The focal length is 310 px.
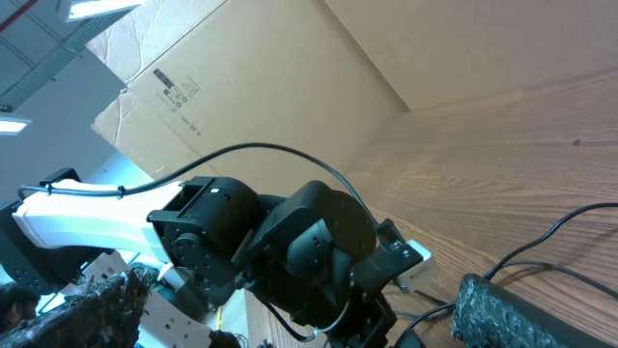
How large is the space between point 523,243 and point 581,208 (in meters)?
0.073

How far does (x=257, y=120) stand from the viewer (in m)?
1.063

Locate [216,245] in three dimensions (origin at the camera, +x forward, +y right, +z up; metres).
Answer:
(0.230, -0.066, -0.053)

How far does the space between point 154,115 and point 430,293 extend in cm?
93.6

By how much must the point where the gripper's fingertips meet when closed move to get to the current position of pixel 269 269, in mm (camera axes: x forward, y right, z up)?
(151, -29, -41)

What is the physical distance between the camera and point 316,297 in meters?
0.264

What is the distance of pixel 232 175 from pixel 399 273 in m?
0.833

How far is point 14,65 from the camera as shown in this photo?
11.244 ft

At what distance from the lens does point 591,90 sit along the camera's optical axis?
0.504 meters

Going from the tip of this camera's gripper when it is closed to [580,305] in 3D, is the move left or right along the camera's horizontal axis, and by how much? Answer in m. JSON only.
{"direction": "right", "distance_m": 0.264}

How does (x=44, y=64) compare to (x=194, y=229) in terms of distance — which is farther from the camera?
(x=44, y=64)

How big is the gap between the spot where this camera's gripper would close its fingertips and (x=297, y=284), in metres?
0.171

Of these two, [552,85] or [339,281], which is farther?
[552,85]

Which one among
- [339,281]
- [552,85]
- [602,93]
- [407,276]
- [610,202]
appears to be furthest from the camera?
[552,85]

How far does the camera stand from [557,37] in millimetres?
512

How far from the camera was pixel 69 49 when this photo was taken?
11.840ft

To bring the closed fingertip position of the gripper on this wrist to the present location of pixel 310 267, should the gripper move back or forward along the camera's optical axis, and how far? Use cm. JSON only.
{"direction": "forward", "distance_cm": 12.6}

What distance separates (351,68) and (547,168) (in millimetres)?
776

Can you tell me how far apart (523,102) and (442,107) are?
266 mm

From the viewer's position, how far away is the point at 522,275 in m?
0.361

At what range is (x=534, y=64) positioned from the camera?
22.65 inches

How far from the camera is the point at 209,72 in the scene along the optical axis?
3.354 ft

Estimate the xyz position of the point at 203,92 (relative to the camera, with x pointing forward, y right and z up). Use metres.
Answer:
(1.023, -0.338, 0.262)

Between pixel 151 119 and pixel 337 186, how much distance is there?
640mm

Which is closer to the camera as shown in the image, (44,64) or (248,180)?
(248,180)

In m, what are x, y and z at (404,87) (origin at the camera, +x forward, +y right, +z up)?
(0.941, 0.294, 0.256)

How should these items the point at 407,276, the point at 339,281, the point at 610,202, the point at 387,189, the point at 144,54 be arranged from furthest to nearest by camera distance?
the point at 144,54, the point at 387,189, the point at 610,202, the point at 407,276, the point at 339,281
